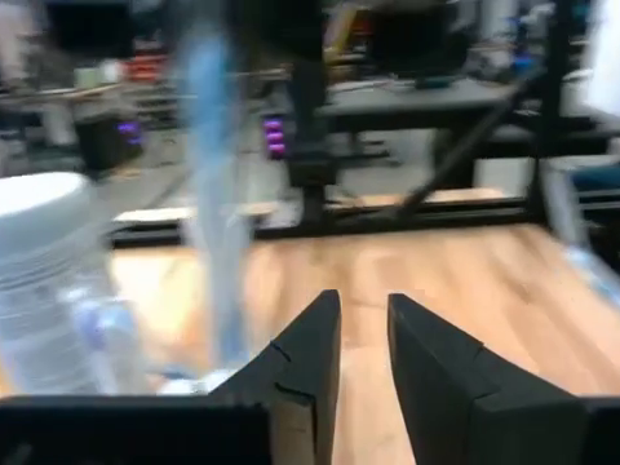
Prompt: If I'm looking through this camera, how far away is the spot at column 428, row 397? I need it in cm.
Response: Around 7.4 cm.

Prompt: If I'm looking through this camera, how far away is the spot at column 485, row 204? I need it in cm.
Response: Around 69.8 cm.

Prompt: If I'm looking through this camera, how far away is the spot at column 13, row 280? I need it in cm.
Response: Around 27.5 cm.

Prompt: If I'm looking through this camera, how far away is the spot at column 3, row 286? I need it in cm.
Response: Around 27.3 cm.

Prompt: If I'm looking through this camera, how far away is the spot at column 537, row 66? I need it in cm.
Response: Around 56.8 cm.

